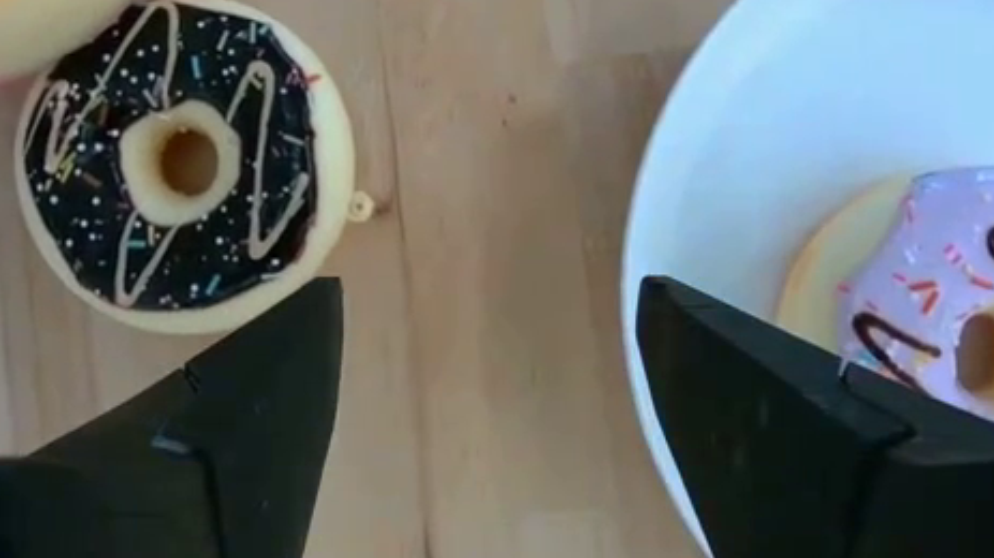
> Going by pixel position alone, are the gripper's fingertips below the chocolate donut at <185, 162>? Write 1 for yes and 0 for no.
1
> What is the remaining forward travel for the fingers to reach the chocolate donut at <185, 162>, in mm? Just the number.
71
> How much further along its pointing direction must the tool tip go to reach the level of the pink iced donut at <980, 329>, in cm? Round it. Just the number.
3
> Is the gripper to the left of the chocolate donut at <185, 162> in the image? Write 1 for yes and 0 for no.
0
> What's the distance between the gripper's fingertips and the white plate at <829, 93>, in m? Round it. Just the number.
0.12
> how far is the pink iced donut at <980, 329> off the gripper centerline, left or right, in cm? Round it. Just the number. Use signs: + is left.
-11
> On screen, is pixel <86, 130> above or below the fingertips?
above
